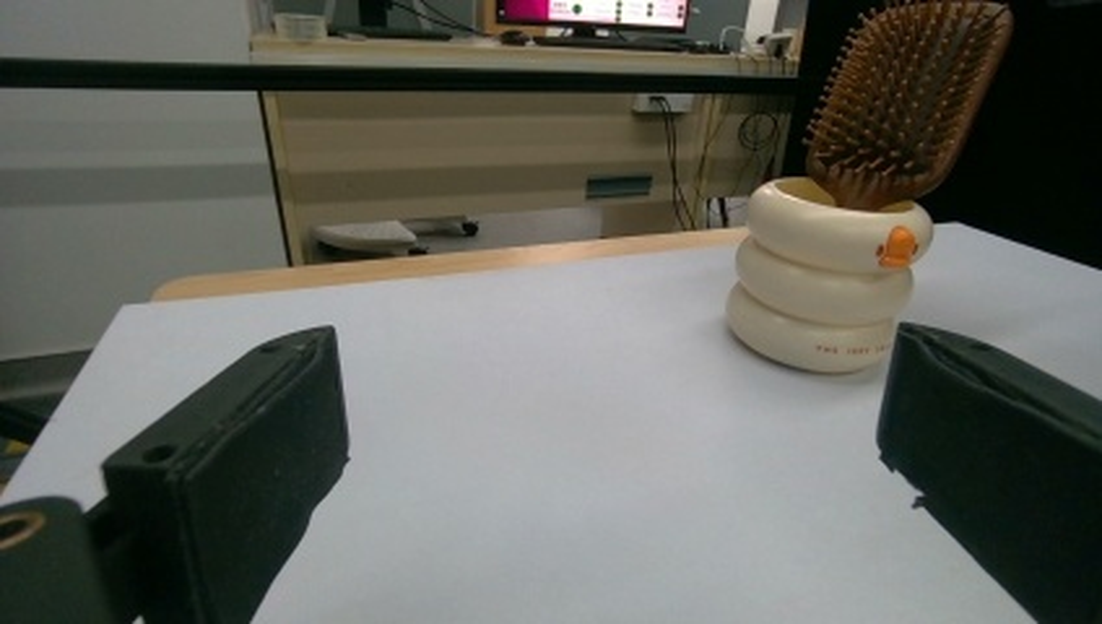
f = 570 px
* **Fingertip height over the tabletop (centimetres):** 12.2
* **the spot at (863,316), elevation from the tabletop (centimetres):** 4.3
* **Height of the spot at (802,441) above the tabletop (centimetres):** 0.0
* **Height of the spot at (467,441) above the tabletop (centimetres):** 0.0
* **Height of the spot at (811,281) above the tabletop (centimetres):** 5.9
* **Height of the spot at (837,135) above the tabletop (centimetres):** 12.8
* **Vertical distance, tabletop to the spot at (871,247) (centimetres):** 8.4
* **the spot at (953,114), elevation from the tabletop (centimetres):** 14.7
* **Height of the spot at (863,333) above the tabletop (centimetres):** 3.0
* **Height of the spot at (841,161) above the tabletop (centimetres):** 11.5
